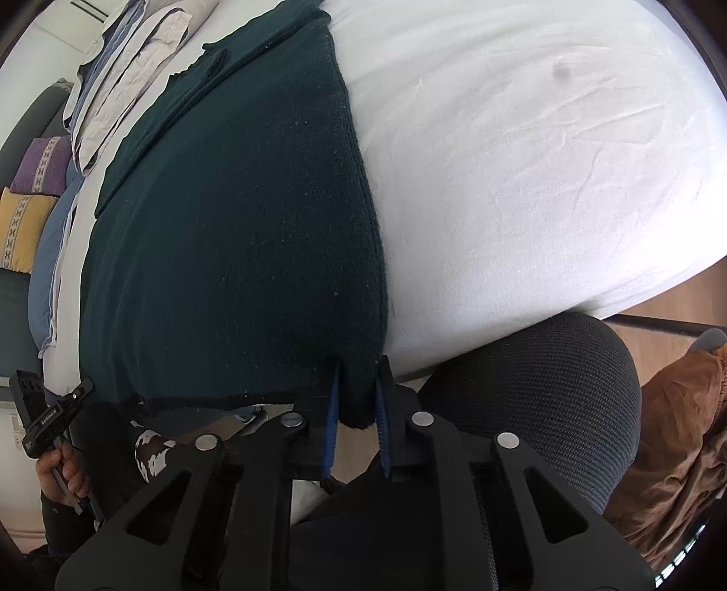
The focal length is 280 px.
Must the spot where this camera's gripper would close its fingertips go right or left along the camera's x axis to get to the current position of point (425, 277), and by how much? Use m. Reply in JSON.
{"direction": "right", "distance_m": 0.026}

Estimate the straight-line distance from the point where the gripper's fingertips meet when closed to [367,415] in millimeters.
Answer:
22

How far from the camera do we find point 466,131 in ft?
0.347

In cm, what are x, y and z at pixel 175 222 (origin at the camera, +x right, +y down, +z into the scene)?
(-13.9, -5.7, 17.6)

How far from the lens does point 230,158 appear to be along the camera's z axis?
162 millimetres

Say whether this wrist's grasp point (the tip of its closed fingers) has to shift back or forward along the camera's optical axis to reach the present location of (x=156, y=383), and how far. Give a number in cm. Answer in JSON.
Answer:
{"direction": "forward", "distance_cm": 4.3}

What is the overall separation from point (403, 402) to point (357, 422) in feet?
0.121

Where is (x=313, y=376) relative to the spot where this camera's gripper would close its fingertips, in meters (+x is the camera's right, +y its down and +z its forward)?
(-0.022, -0.001, -0.006)

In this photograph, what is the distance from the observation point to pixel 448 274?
0.357ft

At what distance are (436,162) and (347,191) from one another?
0.140ft

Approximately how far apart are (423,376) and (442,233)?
6.9 cm

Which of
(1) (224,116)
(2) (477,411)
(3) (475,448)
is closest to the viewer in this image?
(3) (475,448)

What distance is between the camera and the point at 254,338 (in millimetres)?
136

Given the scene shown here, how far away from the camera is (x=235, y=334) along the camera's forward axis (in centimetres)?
14.1

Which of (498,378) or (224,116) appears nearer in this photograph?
(498,378)

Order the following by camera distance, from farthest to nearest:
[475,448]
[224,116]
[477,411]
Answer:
[224,116], [477,411], [475,448]

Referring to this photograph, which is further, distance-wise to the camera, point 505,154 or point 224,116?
point 224,116

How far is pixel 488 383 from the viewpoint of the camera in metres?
0.102

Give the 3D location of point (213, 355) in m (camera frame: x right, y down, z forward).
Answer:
(-0.085, 0.034, 0.148)

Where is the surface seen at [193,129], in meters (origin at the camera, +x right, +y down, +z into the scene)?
(-0.163, -0.165, 0.206)

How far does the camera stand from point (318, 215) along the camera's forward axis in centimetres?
12.7

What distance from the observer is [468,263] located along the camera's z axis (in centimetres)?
10.6

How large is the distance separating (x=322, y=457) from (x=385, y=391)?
0.110 feet

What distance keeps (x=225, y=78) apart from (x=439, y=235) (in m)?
0.313

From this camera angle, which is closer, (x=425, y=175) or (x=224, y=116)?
(x=425, y=175)

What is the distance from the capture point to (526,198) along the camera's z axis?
95 millimetres
